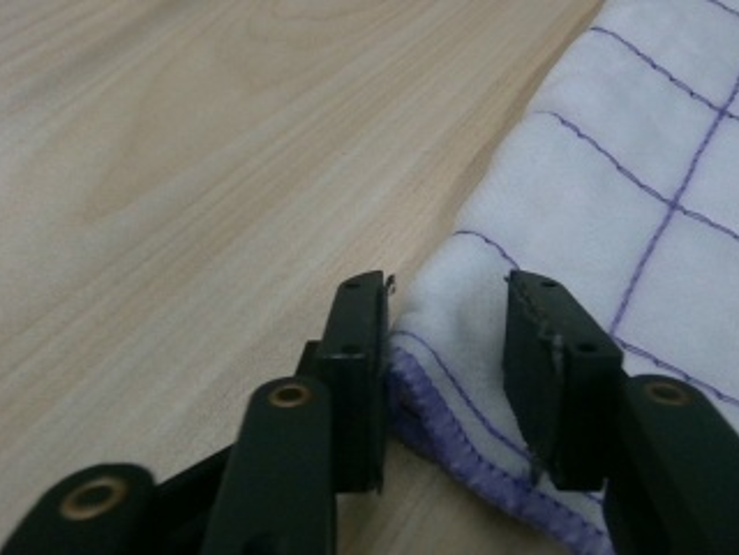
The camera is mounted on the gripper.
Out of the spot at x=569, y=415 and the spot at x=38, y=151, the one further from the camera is the spot at x=38, y=151.
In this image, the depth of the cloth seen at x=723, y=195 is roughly 13.4 cm.
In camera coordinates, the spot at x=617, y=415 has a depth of 6.6 cm.
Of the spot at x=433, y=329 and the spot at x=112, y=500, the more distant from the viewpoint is the spot at x=433, y=329.
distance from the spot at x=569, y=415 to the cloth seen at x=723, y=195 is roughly 10.6 cm
